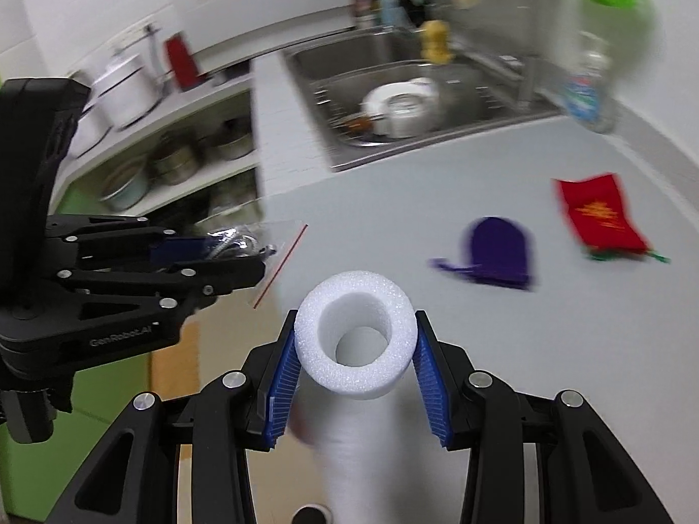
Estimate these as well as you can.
(1) If you pull the red pouch toward the centre of the photo, on which side of it are you, left or right?
Solution: left
(2) Asked to hand over the right-hand one of the two as seen in the picture, which would you give, the red pouch or the white foam tube?
Solution: the red pouch
(3) If the white foam tube and the red pouch were slid sideways until both sat on one line of sight from the camera, which would be hidden behind the other, the white foam tube or the red pouch?
Solution: the red pouch
(4) Using screen coordinates where y increases downward, is the dy needed to move a cursor from the red pouch to the white foam tube positive or negative?
Solution: positive
(5) Trimming the image upward from its lower edge, which of the red pouch or the white foam tube is the last to be trimmed off?
Solution: the red pouch
